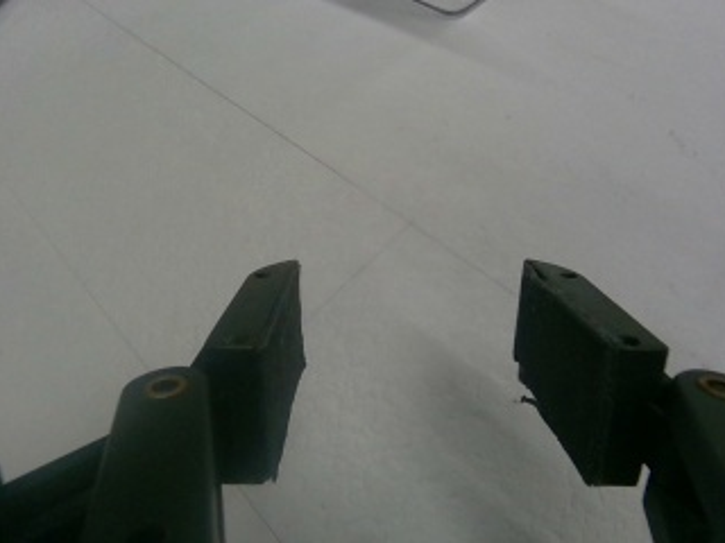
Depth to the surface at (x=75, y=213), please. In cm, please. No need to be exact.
approx. 19cm

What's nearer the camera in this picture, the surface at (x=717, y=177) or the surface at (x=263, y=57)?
the surface at (x=717, y=177)

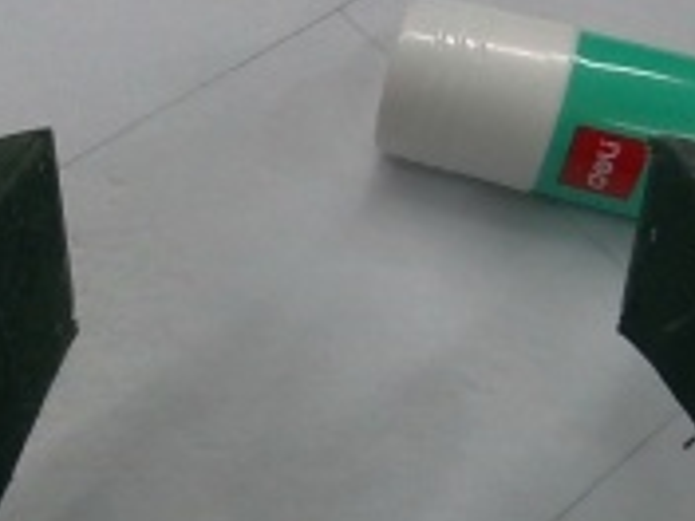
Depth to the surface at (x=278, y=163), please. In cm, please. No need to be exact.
approx. 15cm

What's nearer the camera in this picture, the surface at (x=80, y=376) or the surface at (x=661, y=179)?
the surface at (x=661, y=179)

